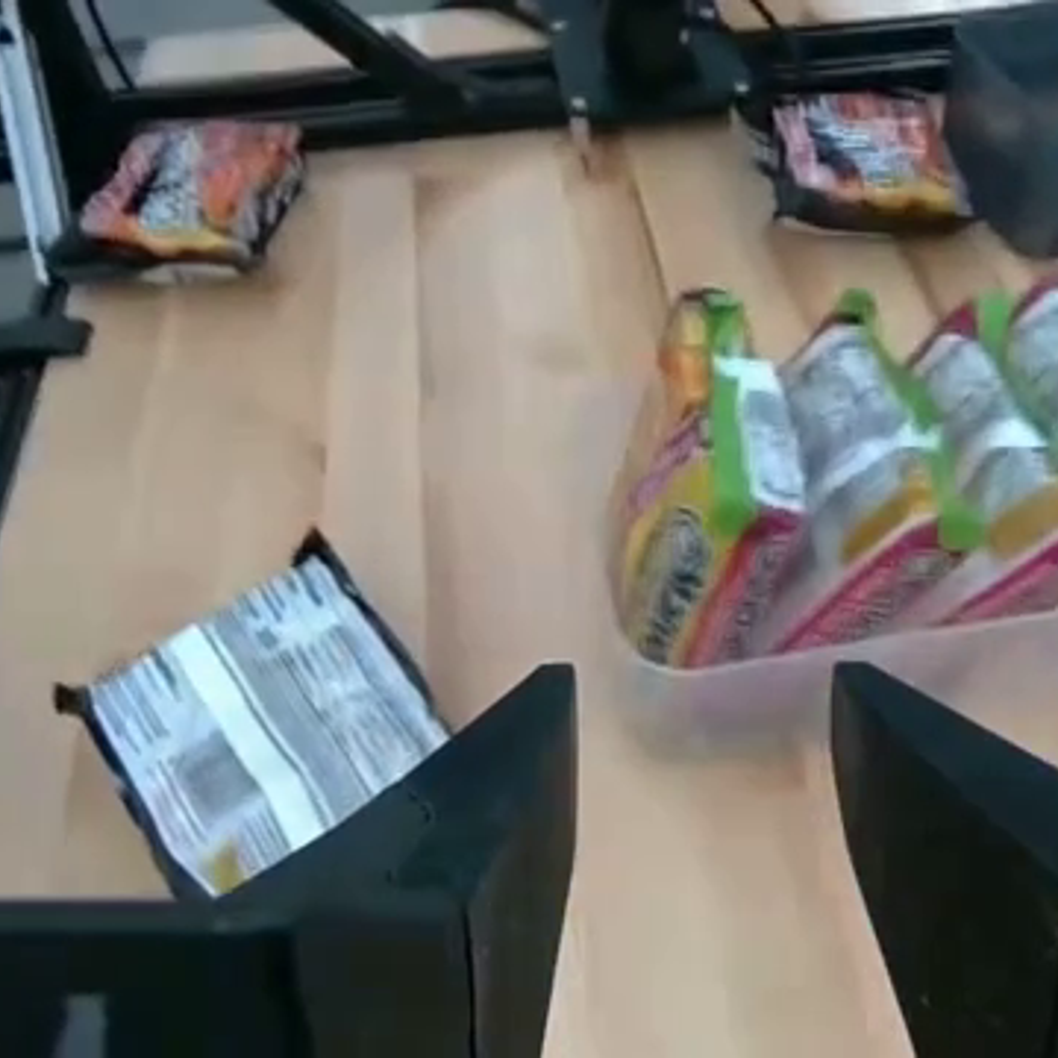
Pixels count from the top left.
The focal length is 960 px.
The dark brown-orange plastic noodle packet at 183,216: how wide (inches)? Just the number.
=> 4
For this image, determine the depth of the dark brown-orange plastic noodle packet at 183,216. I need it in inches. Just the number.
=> 21
